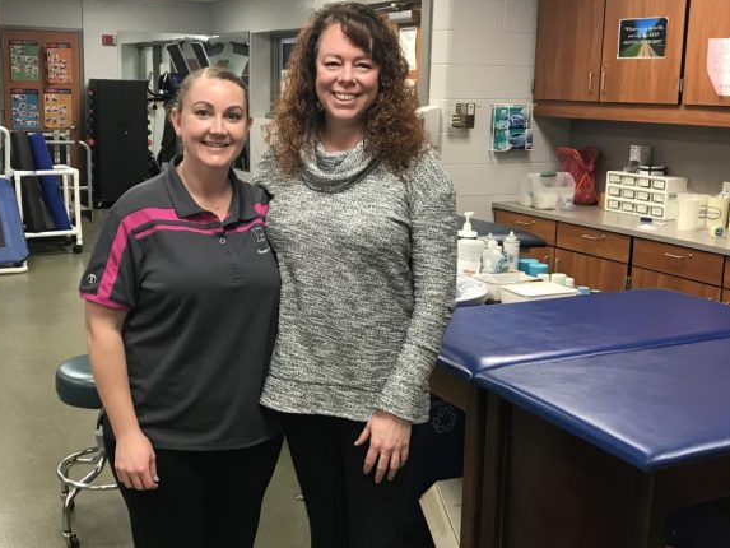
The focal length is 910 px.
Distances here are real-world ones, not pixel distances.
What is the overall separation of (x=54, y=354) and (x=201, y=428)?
3.50 m

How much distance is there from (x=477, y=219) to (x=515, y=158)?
3.54 ft

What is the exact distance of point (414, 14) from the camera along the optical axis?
224 inches

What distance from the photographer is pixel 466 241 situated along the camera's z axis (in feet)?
11.0

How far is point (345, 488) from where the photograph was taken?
184 centimetres

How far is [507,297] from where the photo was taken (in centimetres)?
308

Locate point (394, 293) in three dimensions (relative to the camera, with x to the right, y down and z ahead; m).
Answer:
(0.06, 0.04, 1.74)

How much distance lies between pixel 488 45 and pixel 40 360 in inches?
125

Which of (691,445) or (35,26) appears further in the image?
(35,26)

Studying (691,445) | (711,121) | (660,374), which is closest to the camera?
(691,445)

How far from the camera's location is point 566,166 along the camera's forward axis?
583cm

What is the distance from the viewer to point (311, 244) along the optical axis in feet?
5.62

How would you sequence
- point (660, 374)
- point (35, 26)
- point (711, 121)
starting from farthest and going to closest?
point (35, 26)
point (711, 121)
point (660, 374)

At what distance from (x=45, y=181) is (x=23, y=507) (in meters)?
5.39

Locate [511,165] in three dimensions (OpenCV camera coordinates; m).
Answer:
(0.93, -0.69, 5.78)

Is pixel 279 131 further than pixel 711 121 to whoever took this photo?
No

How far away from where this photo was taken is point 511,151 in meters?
5.76

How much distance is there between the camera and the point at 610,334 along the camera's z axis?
2.32 m

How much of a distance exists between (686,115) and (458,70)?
138 cm

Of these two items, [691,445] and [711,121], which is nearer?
[691,445]

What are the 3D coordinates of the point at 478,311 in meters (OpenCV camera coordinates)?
(0.32, 0.10, 2.54)

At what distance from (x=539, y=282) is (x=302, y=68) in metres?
1.67

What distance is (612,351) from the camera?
219 centimetres
